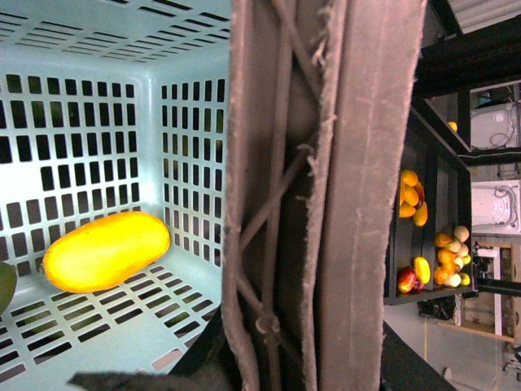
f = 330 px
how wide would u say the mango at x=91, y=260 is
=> The mango at x=91, y=260: about 6.1 centimetres.
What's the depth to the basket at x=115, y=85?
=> Around 30.2 centimetres.
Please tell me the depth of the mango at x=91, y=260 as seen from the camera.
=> Approximately 27.2 centimetres.
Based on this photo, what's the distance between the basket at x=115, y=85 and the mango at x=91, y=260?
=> ~16.1 centimetres
